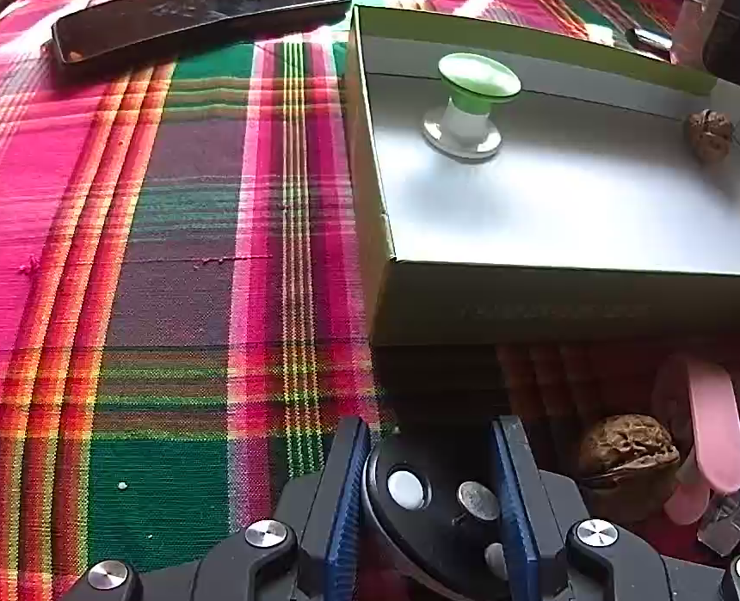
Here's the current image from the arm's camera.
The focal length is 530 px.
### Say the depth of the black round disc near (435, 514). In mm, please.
104 mm

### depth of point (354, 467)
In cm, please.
10.3 cm

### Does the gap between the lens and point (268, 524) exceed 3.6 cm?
yes

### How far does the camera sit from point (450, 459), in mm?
116 mm

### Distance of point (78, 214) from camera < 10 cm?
no

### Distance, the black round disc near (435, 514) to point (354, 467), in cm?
2.0 cm

